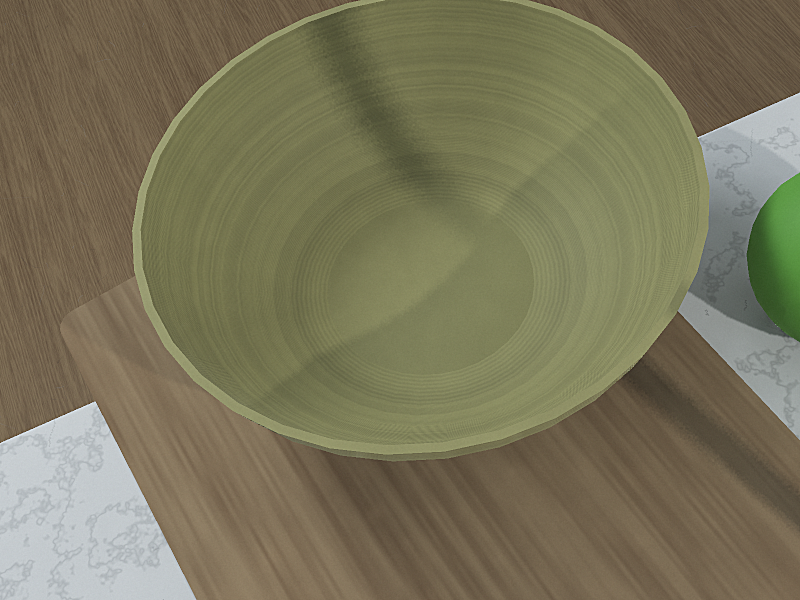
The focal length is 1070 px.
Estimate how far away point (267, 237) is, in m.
0.421
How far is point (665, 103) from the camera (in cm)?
37.4
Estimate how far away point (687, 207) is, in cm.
35.9
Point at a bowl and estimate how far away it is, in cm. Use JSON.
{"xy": [421, 225], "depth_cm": 42.9}
